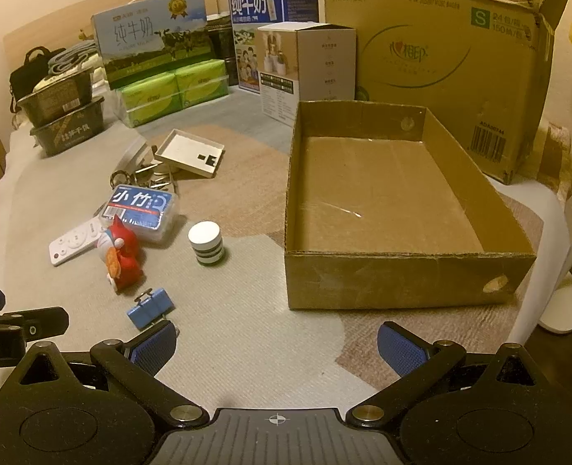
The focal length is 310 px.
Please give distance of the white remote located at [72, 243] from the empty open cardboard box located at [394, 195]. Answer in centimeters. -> Looks like 39.7 centimeters.
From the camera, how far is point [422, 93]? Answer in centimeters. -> The camera is 43.0 centimeters from point [422, 93].
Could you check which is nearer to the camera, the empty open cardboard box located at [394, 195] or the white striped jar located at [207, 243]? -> I'd say the white striped jar.
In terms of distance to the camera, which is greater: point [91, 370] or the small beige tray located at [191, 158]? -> The small beige tray located at [191, 158] is further.
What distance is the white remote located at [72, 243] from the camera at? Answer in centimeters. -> Roughly 31.2 centimeters from the viewpoint.
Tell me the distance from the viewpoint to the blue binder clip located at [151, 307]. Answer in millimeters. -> 241 millimeters.
